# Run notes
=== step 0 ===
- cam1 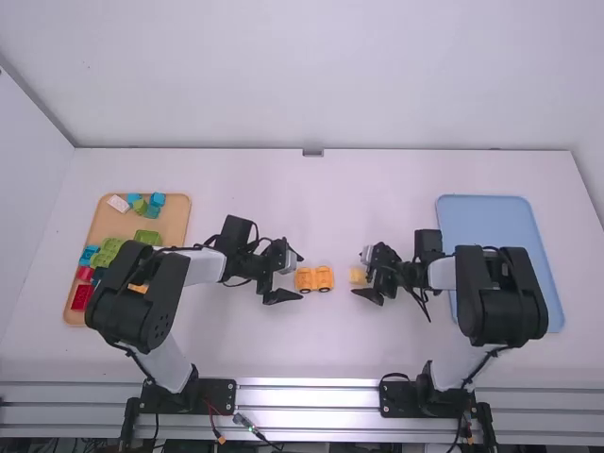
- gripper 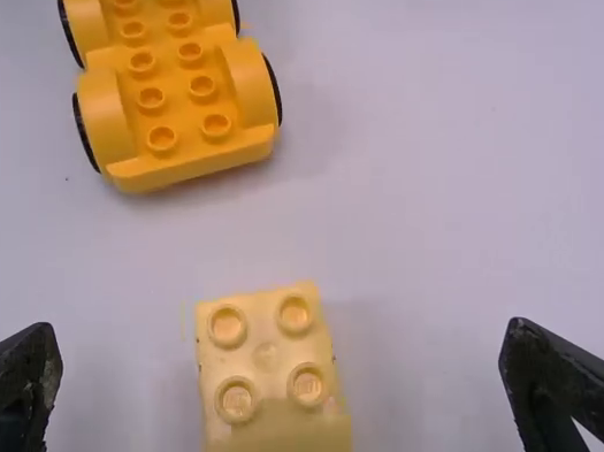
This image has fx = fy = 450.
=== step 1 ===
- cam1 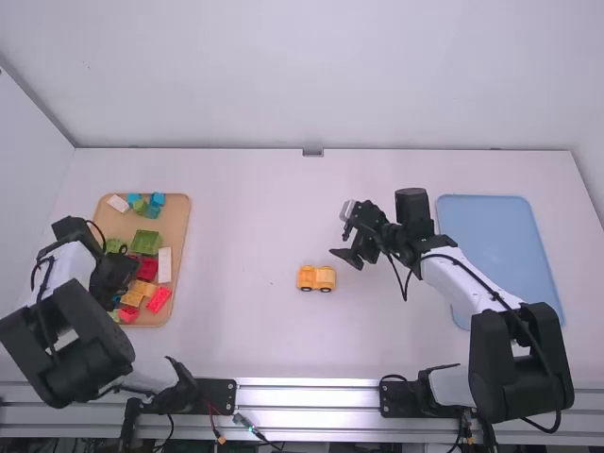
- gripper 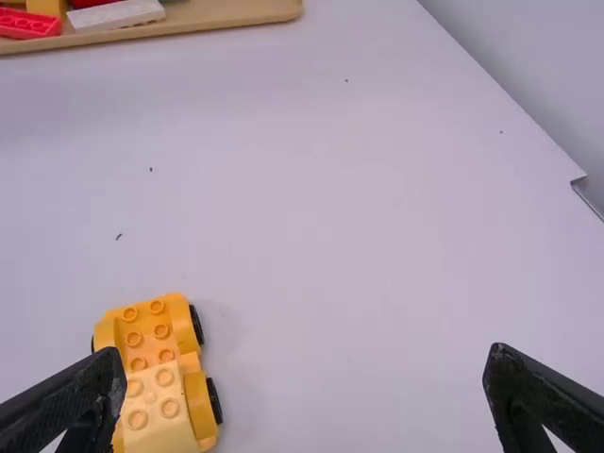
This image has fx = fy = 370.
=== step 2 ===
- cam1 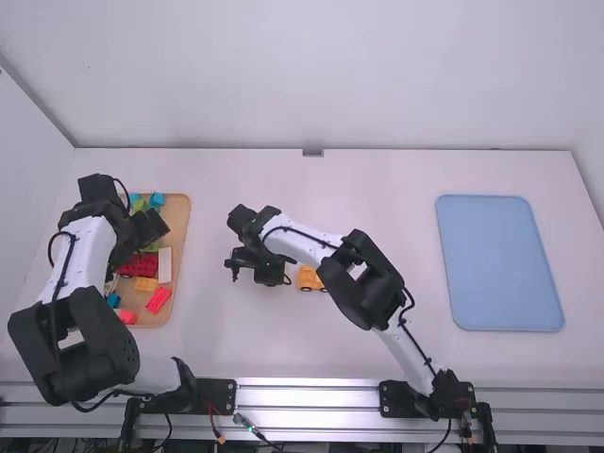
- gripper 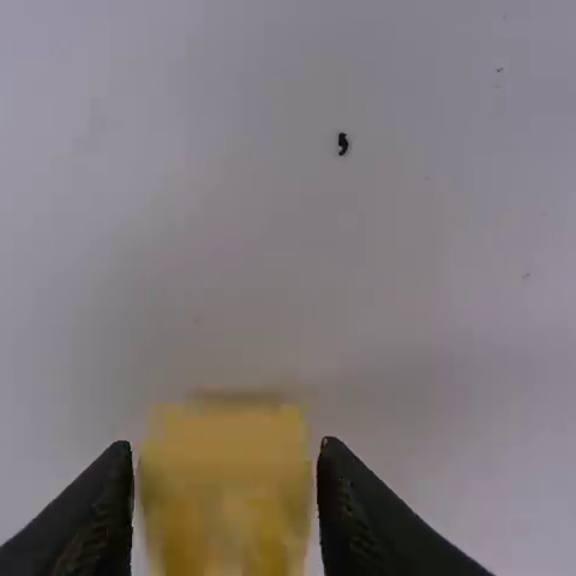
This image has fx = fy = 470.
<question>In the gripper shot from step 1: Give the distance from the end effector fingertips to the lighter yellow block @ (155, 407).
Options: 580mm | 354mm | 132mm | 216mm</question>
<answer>132mm</answer>
